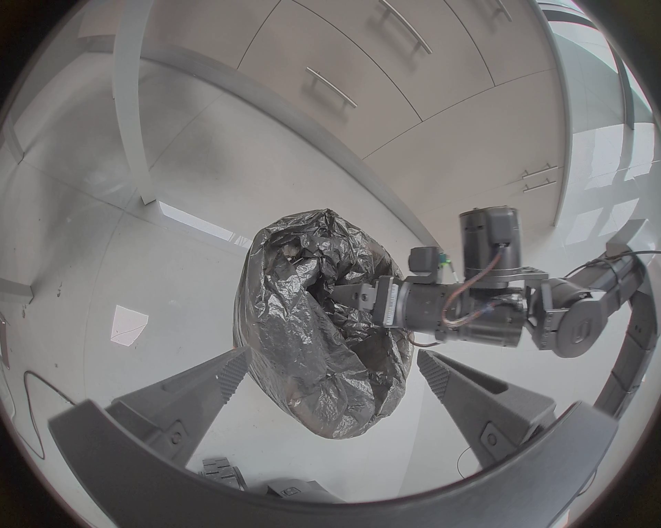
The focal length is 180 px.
- what is distance between the spot at x=241, y=136 and the spot at x=425, y=143
Report lengths in cm.
= 53.0
- What's the camera depth reading for the spot at x=286, y=341? Report lengths in cm.
= 12.6
- Which is nearer to the camera, would you say: the spot at x=450, y=147 or the spot at x=454, y=330?
= spot at x=454, y=330
- How far into the scene is the spot at x=318, y=154, counting from the camera? Report lengths in cm.
= 57.4
- Is it the case that the spot at x=425, y=143 lies farther from the camera than the spot at x=370, y=193? Answer yes or no.
= no
- How far off is the spot at x=241, y=136 from whoever took this picture? Report lengths in cm.
= 39.1
- how far the spot at x=450, y=147 from the spot at x=370, y=193
Report lengths in cm.
= 38.1
